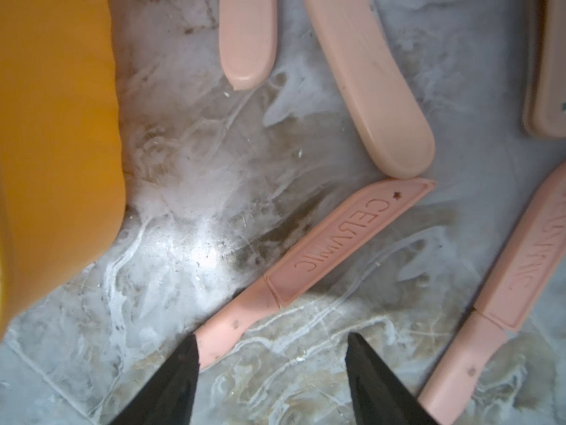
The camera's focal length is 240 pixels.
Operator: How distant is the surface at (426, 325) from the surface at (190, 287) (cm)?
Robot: It's about 12.4 centimeters.
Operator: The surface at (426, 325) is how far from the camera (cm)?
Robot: The surface at (426, 325) sits about 12.4 centimeters away.
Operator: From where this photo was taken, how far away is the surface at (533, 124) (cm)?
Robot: Roughly 9.6 centimeters from the viewpoint.
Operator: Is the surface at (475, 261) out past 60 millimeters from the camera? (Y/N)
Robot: Y
